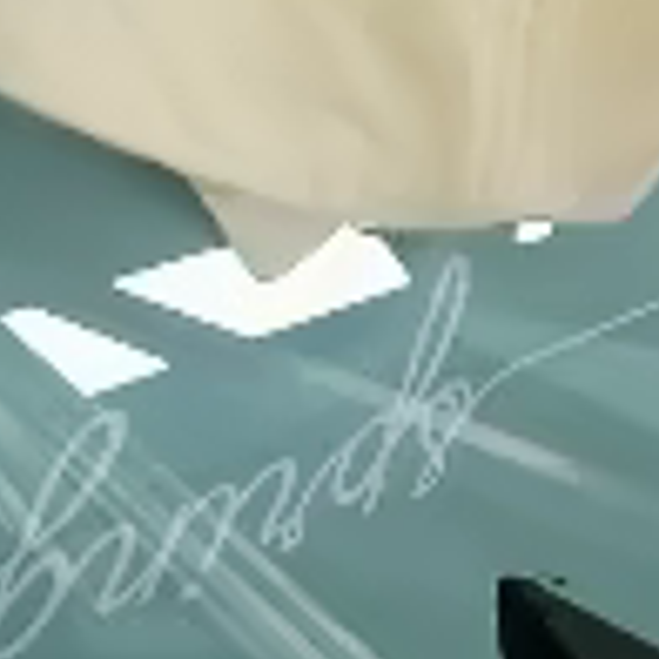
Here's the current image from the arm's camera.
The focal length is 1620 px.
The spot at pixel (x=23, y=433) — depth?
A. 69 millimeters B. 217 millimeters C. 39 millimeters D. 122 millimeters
B.
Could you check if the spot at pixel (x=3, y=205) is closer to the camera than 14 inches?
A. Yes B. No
A.
